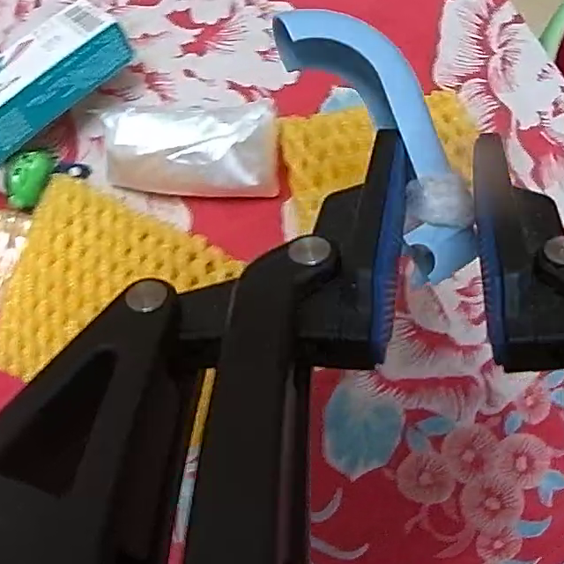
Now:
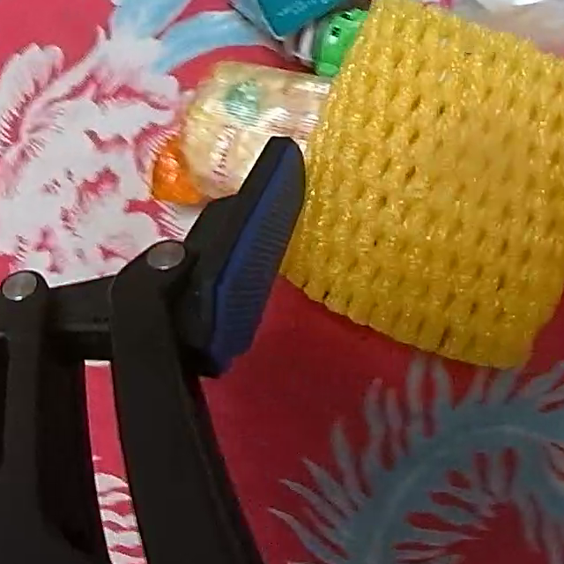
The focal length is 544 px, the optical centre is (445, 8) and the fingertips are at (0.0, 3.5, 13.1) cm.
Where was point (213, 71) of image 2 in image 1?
out of view
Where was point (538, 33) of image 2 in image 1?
[160, 179]
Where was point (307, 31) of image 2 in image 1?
[0, 170]
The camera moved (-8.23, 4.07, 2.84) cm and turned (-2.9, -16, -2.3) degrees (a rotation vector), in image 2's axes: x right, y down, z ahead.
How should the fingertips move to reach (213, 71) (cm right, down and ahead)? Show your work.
Same point in image 1: out of view, so can't triangulate
Depth ≈ 15.0 cm
Right of the camera ≈ -6.9 cm
Down from the camera ≈ 1.9 cm
Offset = (right, down, depth) − fingertips = (-6.9, 1.9, 15.0) − (0.0, 3.5, 13.1) = (-6.9, -1.6, 1.9) cm
Would the fingertips close on that exact spot? no
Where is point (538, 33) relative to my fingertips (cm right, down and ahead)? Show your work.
Same point in image 1: (160, 179)
Lens distortion: too large to triangulate
Depth ≈ 16.6 cm
Right of the camera = (x − centre x) × depth ÷ focal length = (538 − 445) × 16.6 ÷ 544 = 2.8 cm
Down from the camera = (y − centre y) × depth ÷ focal length = (33 − 8) × 16.6 ÷ 544 = 0.8 cm
Offset = (right, down, depth) − fingertips = (2.8, 0.8, 16.6) − (0.0, 3.5, 13.1) = (2.8, -2.7, 3.5) cm
Would the fingertips close on that exact spot? no
